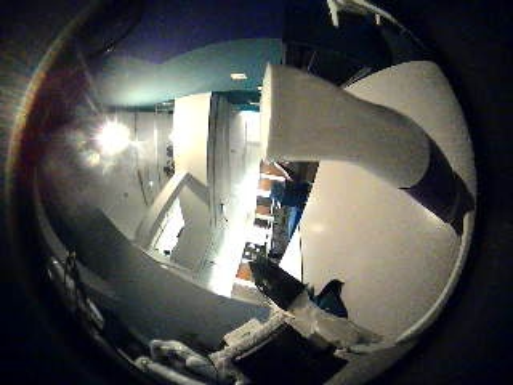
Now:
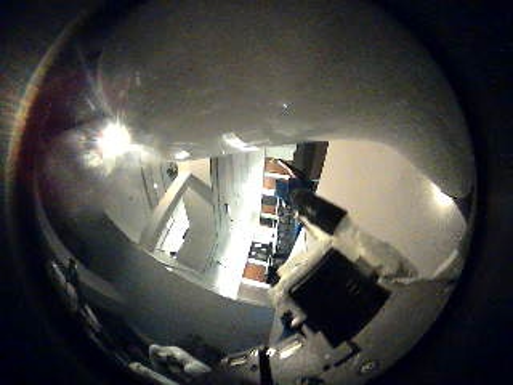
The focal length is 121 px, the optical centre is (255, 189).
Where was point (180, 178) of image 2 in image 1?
[177, 177]
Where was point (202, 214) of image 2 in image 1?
[198, 213]
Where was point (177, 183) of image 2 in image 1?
[173, 182]
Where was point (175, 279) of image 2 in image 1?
[170, 278]
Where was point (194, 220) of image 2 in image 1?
[190, 219]
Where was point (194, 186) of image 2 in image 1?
[191, 185]
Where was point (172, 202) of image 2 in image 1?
[168, 201]
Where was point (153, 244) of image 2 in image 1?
[148, 242]
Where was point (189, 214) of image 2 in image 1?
[185, 213]
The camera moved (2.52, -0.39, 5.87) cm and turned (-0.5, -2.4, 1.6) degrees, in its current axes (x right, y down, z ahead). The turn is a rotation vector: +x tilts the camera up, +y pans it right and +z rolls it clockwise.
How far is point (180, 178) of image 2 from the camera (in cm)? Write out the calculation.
Same point in image 1: (177, 177)
Lens distortion: too large to triangulate
Estimated depth ≈ 367.9 cm
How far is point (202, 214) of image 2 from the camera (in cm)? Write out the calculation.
Same point in image 1: (198, 213)
Lens distortion: small
With the camera's turn undone = (198, 213) rotated by (0.5, 2.4, -1.6) degrees = (205, 213)
Parallax in x = 205 - 202 = 3 px, too small to triangulate
Estimated depth ≈ 392.2 cm
